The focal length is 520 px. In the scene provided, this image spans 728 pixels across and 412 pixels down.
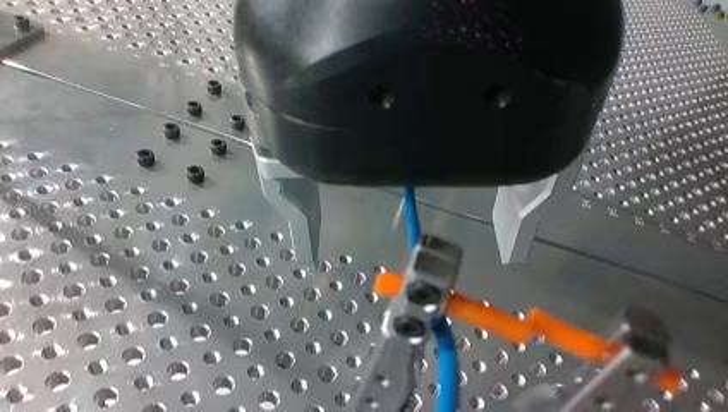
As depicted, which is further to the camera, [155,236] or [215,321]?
[155,236]

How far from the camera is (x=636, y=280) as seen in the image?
1.084 feet

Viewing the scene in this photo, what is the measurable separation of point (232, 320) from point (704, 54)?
2.325 feet

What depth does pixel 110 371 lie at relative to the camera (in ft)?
0.70

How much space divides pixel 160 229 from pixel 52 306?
0.06 metres

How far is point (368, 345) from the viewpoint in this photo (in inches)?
9.89

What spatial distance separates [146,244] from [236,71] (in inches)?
7.27

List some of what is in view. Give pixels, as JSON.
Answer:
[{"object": "blue cable", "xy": [414, 213]}, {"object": "metal clip", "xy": [421, 287]}]

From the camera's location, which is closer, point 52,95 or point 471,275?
point 471,275

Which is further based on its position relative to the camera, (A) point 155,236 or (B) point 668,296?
(B) point 668,296

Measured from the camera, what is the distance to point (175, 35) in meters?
0.42

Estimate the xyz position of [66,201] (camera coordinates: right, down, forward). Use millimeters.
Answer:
(-157, -8, 273)

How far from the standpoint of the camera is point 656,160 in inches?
17.64

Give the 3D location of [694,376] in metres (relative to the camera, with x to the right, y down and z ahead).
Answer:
(0.179, 0.087, 0.287)

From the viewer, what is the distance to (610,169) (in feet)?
1.38

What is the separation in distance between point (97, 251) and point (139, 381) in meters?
0.07

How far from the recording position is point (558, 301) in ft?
0.99

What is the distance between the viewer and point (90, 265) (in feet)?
0.81
